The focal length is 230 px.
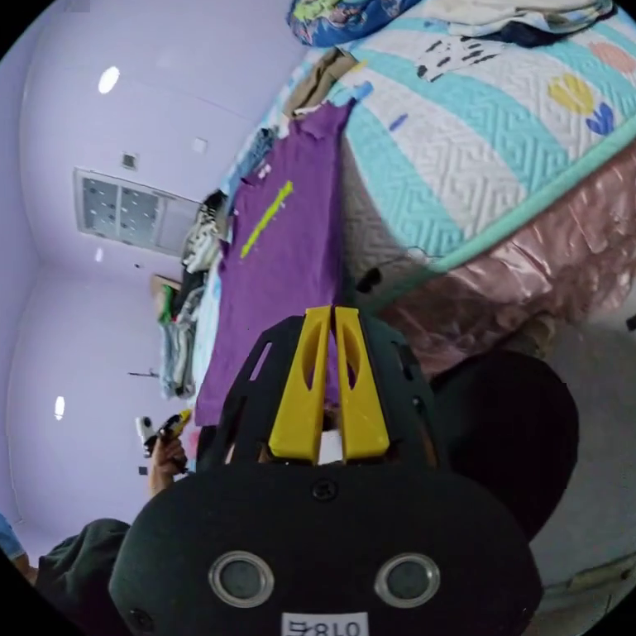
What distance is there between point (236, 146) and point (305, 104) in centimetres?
129.2

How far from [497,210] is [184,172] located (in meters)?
2.19

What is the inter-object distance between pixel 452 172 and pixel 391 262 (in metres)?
0.12

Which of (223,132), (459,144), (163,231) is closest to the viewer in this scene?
(459,144)

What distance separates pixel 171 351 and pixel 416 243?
46.00 inches

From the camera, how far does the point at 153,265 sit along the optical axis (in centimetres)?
250.9

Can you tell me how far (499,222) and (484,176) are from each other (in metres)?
0.05

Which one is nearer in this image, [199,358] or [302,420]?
[302,420]

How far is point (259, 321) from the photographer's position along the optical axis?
0.47m

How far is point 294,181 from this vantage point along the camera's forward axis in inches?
18.71

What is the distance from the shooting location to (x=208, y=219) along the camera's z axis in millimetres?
912

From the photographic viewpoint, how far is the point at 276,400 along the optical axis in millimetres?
74

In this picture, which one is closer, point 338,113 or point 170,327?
point 338,113

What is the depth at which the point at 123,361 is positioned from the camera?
2.38m

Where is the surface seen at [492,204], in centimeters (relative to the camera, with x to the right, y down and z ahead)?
(15.8, -10.3, 16.0)

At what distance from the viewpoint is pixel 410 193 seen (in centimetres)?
22.0

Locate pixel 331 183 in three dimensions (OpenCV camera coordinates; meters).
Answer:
(0.019, -0.213, 0.334)

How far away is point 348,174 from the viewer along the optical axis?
312 millimetres

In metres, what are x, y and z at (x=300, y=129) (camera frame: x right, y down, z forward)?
(-0.052, -0.495, 0.496)

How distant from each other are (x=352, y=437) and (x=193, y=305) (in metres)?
1.29

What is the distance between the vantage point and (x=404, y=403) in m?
0.07

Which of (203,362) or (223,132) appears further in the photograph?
(223,132)

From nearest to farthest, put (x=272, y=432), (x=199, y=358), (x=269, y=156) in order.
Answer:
(x=272, y=432) < (x=269, y=156) < (x=199, y=358)
